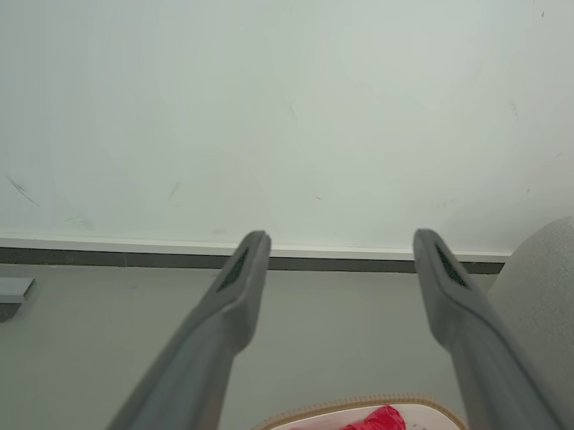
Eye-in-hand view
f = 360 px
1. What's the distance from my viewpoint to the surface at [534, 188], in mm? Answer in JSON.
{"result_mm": 754}
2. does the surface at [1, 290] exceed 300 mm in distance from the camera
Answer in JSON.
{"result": true}
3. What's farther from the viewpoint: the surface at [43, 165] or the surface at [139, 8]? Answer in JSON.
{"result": "surface at [43, 165]"}
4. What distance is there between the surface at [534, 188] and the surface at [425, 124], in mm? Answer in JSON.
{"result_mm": 337}
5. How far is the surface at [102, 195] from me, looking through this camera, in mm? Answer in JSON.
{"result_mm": 716}
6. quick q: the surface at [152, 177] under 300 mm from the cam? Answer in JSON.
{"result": false}
